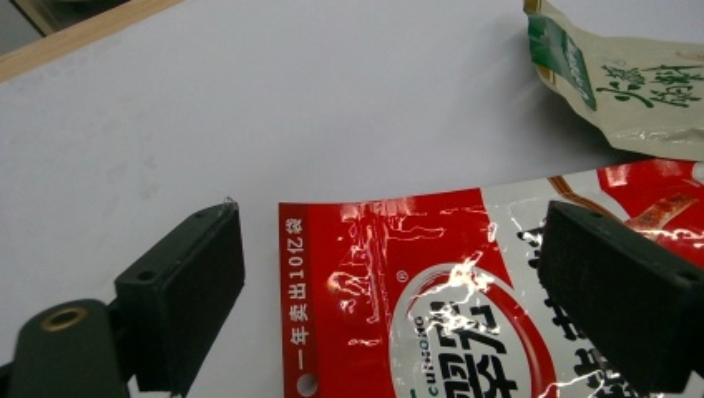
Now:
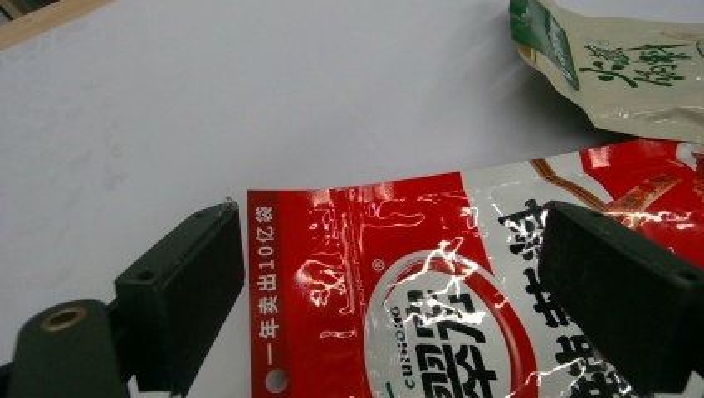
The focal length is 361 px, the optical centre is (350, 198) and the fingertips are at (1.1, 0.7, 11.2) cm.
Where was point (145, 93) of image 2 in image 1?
[176, 106]
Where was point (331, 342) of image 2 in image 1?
[358, 349]
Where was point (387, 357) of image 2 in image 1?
[411, 365]
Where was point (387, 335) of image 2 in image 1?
[411, 344]
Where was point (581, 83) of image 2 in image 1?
[597, 103]
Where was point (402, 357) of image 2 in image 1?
[426, 365]
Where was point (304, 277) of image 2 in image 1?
[332, 287]
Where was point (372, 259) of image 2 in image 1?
[396, 271]
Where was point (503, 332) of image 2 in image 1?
[523, 343]
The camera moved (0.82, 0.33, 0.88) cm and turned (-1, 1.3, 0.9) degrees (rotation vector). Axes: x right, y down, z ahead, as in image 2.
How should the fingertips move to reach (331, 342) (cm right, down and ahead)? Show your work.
Same point in image 1: (358, 349)
Lens distortion: small
With the camera's turn undone = (358, 349) rotated by (1, -1.3, -0.9) degrees = (352, 342)
Shift in x = 352 - 331 = 21 px
Pixels from centre = 352 - 350 = 2 px
Depth = (focal length * move right - pixels from centre * move ahead) / shift = (361 * 0.82 - 2 * 0.88) / 21 = (296.02 - 1.76) / 21 = 294.26 / 21 = 14.0 cm
Right of the camera = (x - centre x) * depth / focal length = (331 - 350) * 14.0 / 361 = -0.7 cm
Down from the camera = (y - centre y) * depth / focal length = (342 - 198) * 14.0 / 361 = 5.6 cm
From the fingertips = (right, down, depth) - fingertips = (-0.7, 5.6, 14.0) - (1.1, 0.7, 11.2) = (-1.8, 4.9, 2.8) cm
If I closed now, would that point be between the fingertips? no
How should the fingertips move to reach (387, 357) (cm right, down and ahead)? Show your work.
Same point in image 1: (411, 365)
Lens distortion: small
With the camera's turn undone = (411, 365) rotated by (1, -1.3, -0.9) degrees = (405, 356)
Shift in x = 405 - 387 = 18 px
Pixels from centre = 405 - 350 = 55 px
Depth = (focal length * move right - pixels from centre * move ahead) / shift = (361 * 0.82 - 55 * 0.88) / 18 = (296.02 - 48.4) / 18 = 247.62 / 18 = 13.8 cm
Right of the camera = (x - centre x) * depth / focal length = (387 - 350) * 13.8 / 361 = 1.4 cm
Down from the camera = (y - centre y) * depth / focal length = (357 - 198) * 13.8 / 361 = 6.1 cm
From the fingertips = (right, down, depth) - fingertips = (1.4, 6.1, 13.8) - (1.1, 0.7, 11.2) = (0.3, 5.4, 2.6) cm
If I closed now, would that point be between the fingertips? no
